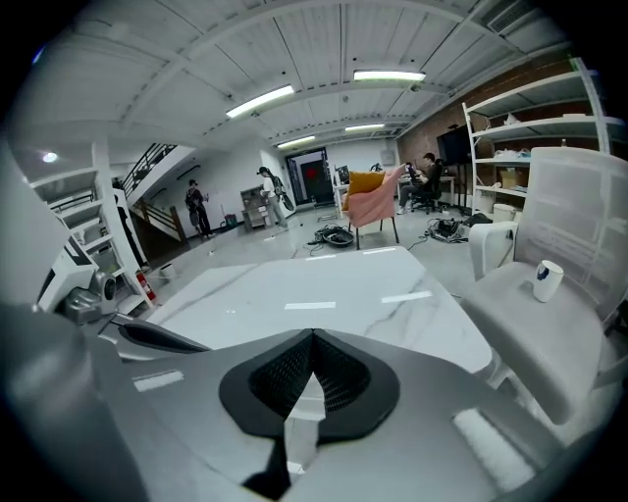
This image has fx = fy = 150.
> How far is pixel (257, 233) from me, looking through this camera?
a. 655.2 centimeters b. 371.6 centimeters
b.
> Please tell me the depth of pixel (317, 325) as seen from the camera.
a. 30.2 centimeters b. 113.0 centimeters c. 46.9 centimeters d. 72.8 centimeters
a.
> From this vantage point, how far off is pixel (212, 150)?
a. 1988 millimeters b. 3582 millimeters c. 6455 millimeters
b.
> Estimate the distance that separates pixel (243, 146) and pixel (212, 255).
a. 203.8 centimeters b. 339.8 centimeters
b.
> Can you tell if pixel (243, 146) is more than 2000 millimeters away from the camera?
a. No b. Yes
b.
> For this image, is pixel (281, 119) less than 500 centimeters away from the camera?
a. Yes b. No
a.
